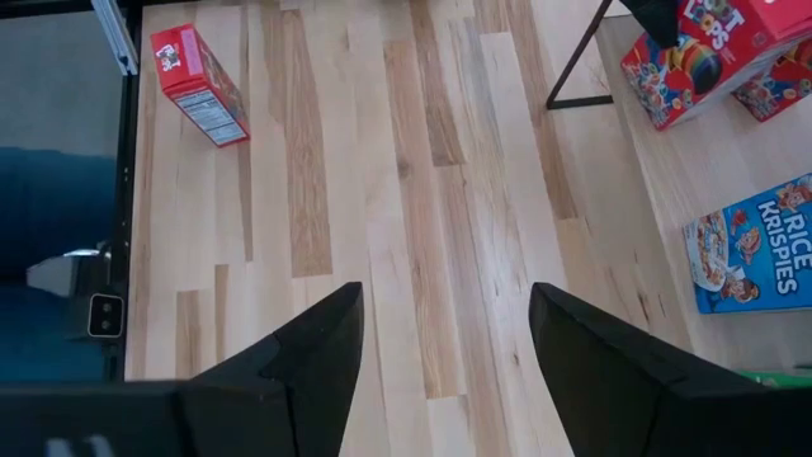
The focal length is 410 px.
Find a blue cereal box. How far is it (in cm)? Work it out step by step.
Pixel: (749, 241)
Opposite edges: (747, 200), (752, 310)
Size in the image = √((752 − 747)² + (310 − 200)²) = 110 px
Real size ≈ 7.2 cm
Distance = focal length × real size / size in the image = 410 × 7.2 / 110 = 26.8 cm
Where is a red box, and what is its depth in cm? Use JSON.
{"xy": [774, 90], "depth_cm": 32.8}
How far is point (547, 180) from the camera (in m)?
0.50
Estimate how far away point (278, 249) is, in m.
0.48
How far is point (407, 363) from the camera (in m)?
0.44
